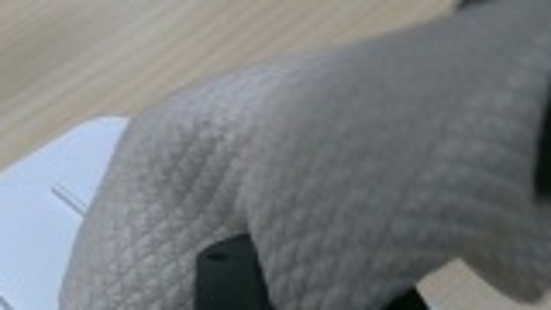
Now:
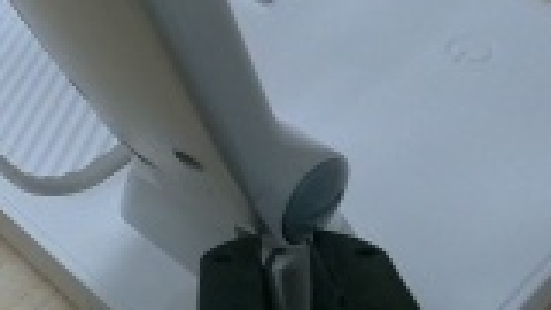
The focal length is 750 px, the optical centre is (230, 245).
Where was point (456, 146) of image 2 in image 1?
out of view
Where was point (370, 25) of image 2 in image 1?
hidden
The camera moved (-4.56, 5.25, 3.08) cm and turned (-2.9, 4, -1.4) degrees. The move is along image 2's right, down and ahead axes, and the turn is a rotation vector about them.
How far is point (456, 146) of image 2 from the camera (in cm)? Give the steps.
Same point in image 1: out of view, so can't triangulate
Depth: about 14.3 cm
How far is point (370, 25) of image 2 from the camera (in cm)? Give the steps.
Same point in image 1: hidden, so can't triangulate
Depth: about 17.1 cm
